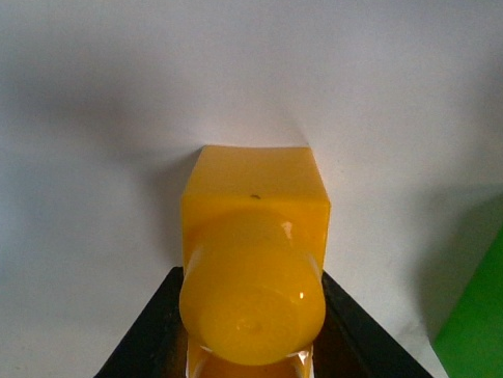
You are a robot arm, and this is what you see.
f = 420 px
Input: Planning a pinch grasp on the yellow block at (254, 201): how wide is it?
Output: Something like 3.0 centimeters.
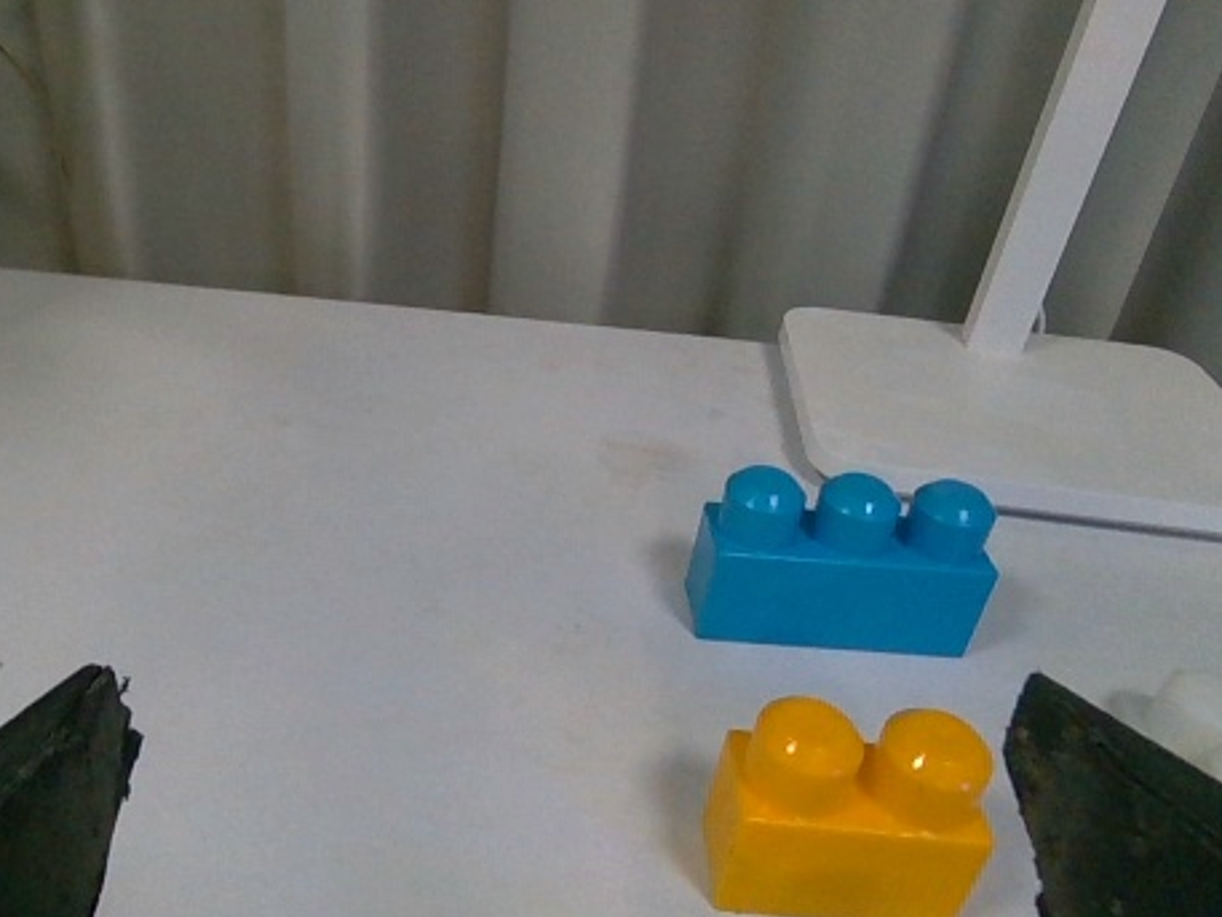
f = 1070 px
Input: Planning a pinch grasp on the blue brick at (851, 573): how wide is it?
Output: Something like 6.3 centimeters.
